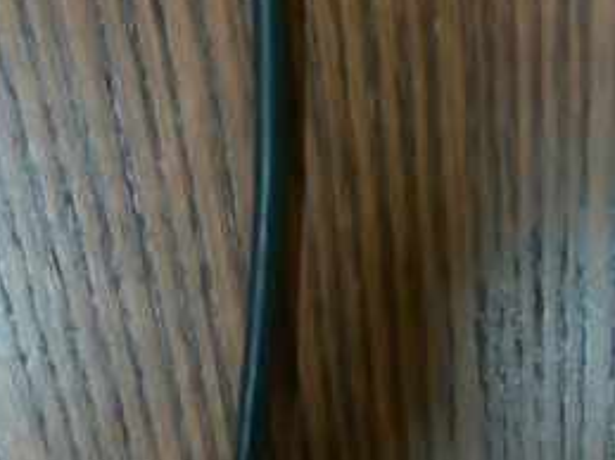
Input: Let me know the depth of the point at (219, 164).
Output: About 7.7cm
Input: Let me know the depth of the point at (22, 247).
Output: About 7.9cm
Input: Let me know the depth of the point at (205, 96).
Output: About 7.5cm
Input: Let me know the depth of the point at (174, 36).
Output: About 7.3cm
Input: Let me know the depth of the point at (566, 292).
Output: About 8.3cm
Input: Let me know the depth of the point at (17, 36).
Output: About 7.3cm
